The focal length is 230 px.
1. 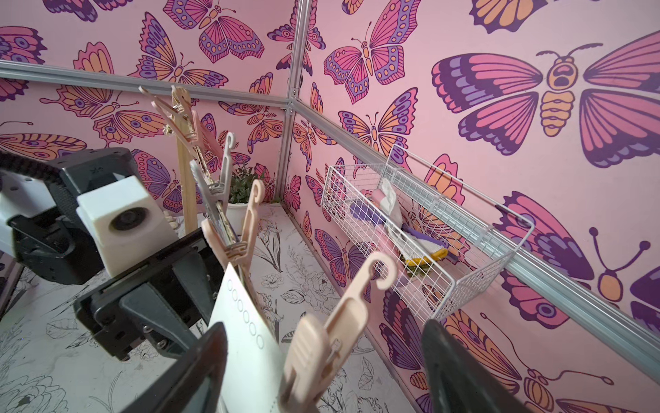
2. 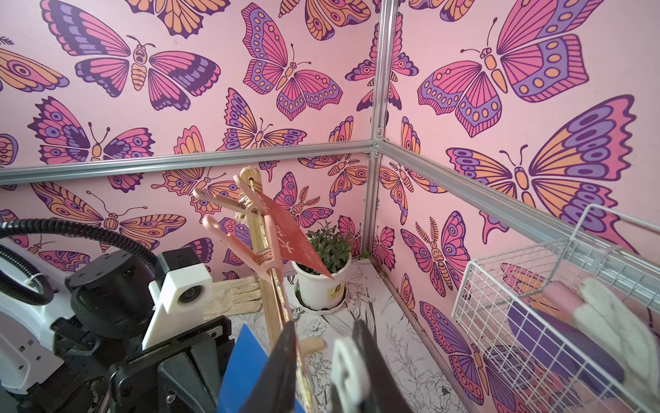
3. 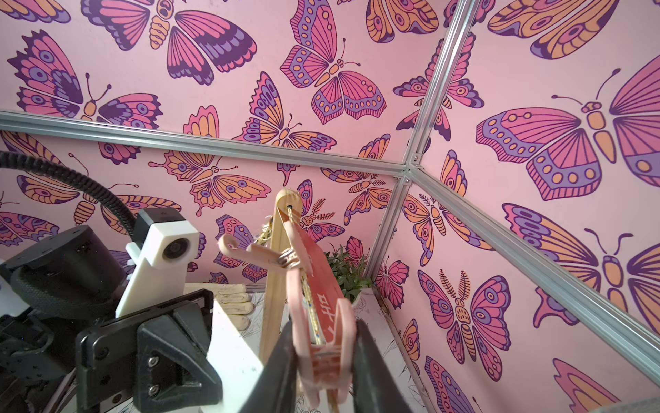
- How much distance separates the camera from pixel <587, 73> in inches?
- 13.1 in
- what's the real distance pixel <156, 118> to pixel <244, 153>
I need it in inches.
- 7.3 in
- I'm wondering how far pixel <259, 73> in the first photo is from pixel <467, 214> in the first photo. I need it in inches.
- 28.8 in
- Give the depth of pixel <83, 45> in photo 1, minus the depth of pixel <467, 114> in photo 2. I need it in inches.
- 3.5 in
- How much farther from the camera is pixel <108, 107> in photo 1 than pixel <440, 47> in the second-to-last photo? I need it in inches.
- 5.2 in
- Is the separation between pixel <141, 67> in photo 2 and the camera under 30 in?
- yes
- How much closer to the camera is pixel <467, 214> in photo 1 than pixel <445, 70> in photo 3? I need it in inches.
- 6.1 in
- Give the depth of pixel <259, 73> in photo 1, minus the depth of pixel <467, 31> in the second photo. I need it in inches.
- 13.6 in
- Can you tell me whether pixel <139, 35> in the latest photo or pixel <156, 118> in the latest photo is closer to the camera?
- pixel <139, 35> in the latest photo
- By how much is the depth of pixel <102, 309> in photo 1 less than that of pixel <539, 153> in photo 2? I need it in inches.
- 7.2 in
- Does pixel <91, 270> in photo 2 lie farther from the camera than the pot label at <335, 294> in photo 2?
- no
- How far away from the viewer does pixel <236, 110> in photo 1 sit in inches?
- 31.0 in
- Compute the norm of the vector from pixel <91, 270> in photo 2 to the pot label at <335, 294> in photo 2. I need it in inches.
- 20.4 in
